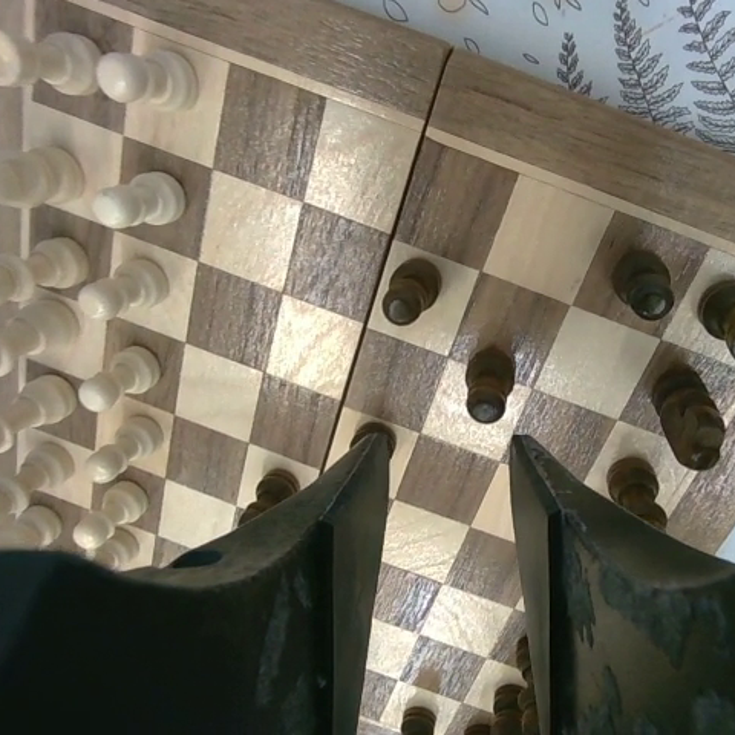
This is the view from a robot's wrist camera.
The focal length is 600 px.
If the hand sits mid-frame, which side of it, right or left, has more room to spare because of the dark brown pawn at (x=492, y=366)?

left

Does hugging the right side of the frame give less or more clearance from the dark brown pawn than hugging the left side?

less

